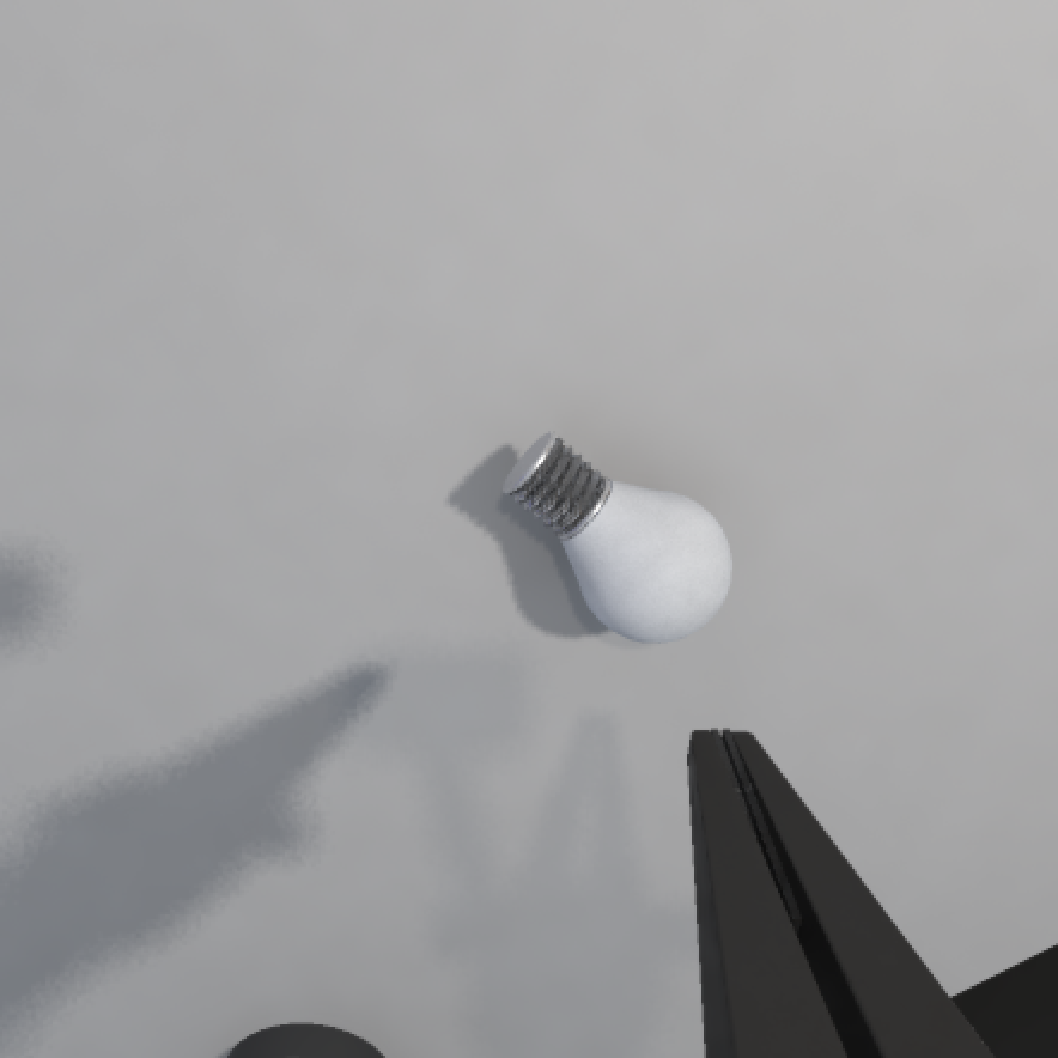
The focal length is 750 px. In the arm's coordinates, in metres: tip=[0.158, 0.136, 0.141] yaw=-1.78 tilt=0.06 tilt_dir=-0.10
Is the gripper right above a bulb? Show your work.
Bulb: pixel (628, 544)
Spot straight below the gripper: (644, 549)
Offset right in the image: about -0.005 m
Offset up in the image: about 0.000 m
Image right, in the arm's axes = (cos(yaw), sin(yaw)) = (cos(-1.78), sin(-1.78)) = (-0.208, -0.978)
Image up, in the arm's axes = (-sin(yaw), cos(yaw)) = (0.978, -0.208)
Move = offset right * image right + offset up * image up = -0.005 * (-0.208, -0.978) + 0.000 * (0.978, -0.208) = (0.001, 0.005) m
Goal = tip + move = (0.158, 0.136) + (0.001, 0.005) = (0.159, 0.141) m
Length of the move = sqrt(0.001^2 + 0.005^2) = 0.005 m
Lined up (within 0.02 m)? 0.005 < 0.02, so yes
